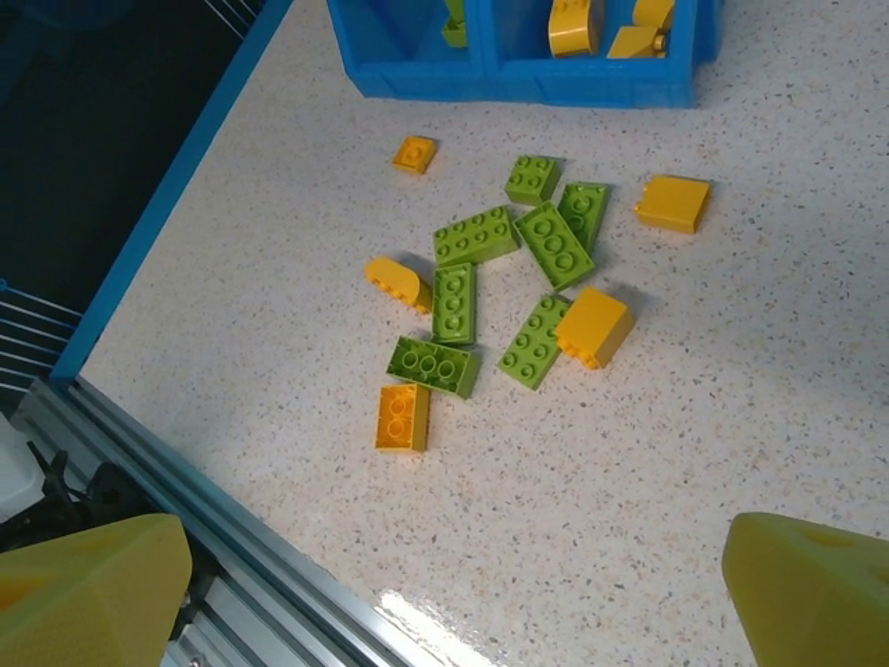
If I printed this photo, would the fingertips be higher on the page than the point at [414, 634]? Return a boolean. True.
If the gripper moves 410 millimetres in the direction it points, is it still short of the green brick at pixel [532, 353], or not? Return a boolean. false
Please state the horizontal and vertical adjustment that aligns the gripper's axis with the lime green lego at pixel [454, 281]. Go 4 millimetres right and 77 millimetres down.
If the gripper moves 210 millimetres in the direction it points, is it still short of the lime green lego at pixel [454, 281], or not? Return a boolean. true
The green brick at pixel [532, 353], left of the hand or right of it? I'd say right.
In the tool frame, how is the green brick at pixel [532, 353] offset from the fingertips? The gripper should go 56 millimetres right, 102 millimetres down and 262 millimetres forward.
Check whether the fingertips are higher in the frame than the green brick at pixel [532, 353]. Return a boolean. False.
